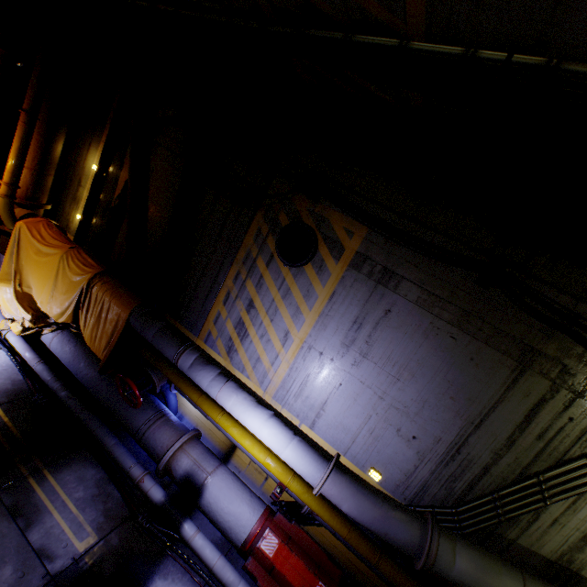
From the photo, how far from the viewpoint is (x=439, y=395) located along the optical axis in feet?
15.0

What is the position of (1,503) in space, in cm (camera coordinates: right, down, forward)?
(-399, 286, 401)

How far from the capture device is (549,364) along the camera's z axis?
159 inches

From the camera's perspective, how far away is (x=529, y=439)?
13.6 feet

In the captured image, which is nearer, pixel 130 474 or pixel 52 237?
pixel 130 474

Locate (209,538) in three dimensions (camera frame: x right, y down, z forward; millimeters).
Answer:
(-1385, 4049, 4844)

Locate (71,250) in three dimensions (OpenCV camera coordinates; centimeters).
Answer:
(-462, -89, 610)

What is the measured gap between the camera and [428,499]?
4695mm

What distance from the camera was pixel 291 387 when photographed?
219 inches

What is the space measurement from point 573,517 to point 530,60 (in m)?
5.52

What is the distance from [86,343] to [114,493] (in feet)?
10.2

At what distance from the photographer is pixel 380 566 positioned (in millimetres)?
3951

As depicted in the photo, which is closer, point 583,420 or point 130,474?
point 583,420

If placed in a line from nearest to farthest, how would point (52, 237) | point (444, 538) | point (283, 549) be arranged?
point (444, 538)
point (283, 549)
point (52, 237)

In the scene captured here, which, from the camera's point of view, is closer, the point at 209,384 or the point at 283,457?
the point at 283,457

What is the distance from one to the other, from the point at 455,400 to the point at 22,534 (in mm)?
6247

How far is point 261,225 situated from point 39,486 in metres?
5.42

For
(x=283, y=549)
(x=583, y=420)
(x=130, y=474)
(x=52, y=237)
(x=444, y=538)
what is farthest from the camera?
(x=52, y=237)

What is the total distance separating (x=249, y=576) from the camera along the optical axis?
15.2 ft

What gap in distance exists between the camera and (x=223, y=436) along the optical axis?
6.22 m

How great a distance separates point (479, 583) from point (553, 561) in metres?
1.70

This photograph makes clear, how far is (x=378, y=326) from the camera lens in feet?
16.1

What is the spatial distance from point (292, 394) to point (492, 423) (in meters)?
3.20
